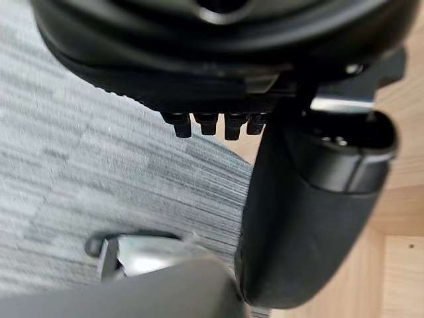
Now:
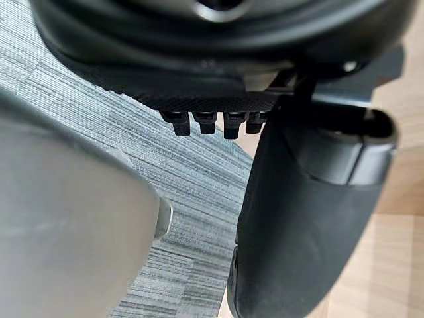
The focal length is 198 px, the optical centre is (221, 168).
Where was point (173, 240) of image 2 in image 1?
hidden
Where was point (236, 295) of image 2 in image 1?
on the gripper
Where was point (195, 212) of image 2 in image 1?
[232, 249]
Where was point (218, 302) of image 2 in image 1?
out of view
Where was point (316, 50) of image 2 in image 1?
on the gripper
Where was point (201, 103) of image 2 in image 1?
on the gripper
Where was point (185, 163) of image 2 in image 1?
[217, 200]
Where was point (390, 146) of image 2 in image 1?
on the gripper
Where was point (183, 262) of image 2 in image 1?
hidden
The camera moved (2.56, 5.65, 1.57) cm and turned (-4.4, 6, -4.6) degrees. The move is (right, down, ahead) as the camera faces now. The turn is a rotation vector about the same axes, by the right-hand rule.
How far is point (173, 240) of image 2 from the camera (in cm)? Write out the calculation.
Same point in image 1: hidden, so can't triangulate
Estimated depth ≈ 50.1 cm
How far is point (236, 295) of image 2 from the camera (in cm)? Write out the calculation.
Same point in image 1: it moves with the camera, so can't triangulate
Estimated depth ≈ 6.8 cm
